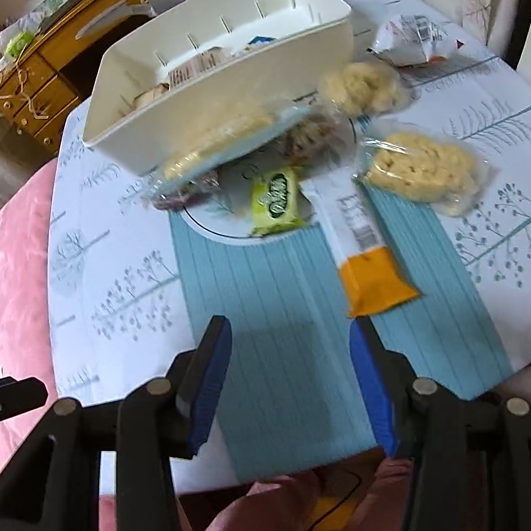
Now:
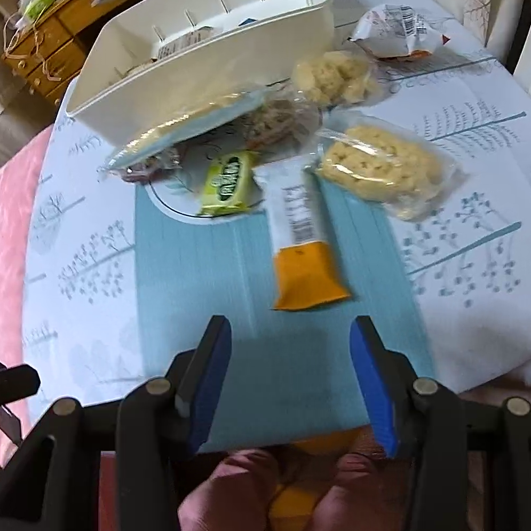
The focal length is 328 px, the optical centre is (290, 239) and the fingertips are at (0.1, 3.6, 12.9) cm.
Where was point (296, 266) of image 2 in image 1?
[366, 272]
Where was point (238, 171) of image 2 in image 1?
[286, 187]
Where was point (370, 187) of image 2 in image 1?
[421, 189]
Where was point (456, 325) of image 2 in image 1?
[513, 306]
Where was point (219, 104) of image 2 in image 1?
[264, 122]
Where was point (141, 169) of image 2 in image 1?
[177, 196]
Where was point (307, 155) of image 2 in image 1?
[355, 165]
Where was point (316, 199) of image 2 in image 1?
[369, 207]
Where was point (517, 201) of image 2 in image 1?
out of view
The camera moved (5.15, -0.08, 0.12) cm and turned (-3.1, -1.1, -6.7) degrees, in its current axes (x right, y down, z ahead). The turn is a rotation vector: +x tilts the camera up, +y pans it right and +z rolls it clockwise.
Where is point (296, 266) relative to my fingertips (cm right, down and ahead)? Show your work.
In image 1: (366, 272)
Lens distortion: small
Corrected for the turn = (366, 272) rotated by (3.1, 1.1, 6.7) degrees = (369, 263)
Shift in x = 369 − 296 = 73 px
Pixels from centre = 369 − 290 = 79 px
Depth = (focal length × move right − pixels from centre × move ahead) / shift = (328 × 5.15 − 79 × 0.12) / 73 = (1689.2 − 9.48) / 73 = 1679.72 / 73 = 23.0 cm
Right of the camera = (x − centre x) × depth / focal length = (296 − 290) × 23.0 / 328 = 0.4 cm
Down from the camera = (y − centre y) × depth / focal length = (266 − 239) × 23.0 / 328 = 1.9 cm
From the fingertips = (right, down, depth) − fingertips = (0.4, 1.9, 23.0) − (0.1, 3.6, 12.9) = (0.3, -1.7, 10.1) cm
Between the fingers? no
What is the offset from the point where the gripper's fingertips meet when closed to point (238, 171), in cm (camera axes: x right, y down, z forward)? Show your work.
In image 1: (286, 187)
Lens distortion: small
Corrected for the turn = (286, 187) rotated by (3.1, 1.1, 6.7) degrees = (299, 169)
Shift in x = 299 − 238 = 61 px
Pixels from centre = 299 − 290 = 9 px
Depth = (focal length × move right − pixels from centre × move ahead) / shift = (328 × 5.15 − 9 × 0.12) / 61 = (1689.2 − 1.08) / 61 = 1688.12 / 61 = 27.7 cm
Right of the camera ≈ -4.5 cm
Down from the camera ≈ -5.9 cm
From the fingertips = (right, down, depth) − fingertips = (-4.5, -5.9, 27.7) − (0.1, 3.6, 12.9) = (-4.6, -9.5, 14.8) cm
Between the fingers? no
